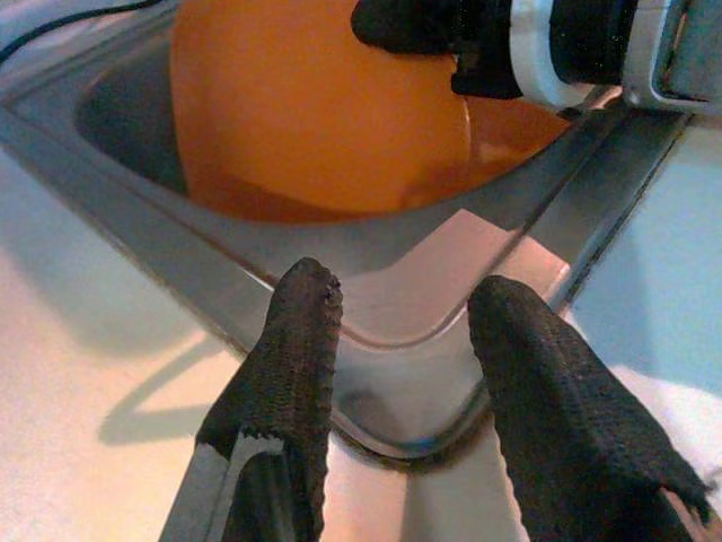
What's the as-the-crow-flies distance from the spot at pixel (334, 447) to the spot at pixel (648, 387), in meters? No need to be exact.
Approx. 0.08 meters.
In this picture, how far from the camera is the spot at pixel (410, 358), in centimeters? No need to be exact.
Approx. 12 centimeters.
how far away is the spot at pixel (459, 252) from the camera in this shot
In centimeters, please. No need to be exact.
Approx. 14 centimeters.
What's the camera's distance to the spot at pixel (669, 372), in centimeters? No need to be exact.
Approx. 12 centimeters.
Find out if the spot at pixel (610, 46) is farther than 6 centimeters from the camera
Yes.
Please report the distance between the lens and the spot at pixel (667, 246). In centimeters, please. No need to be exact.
Approx. 14 centimeters.
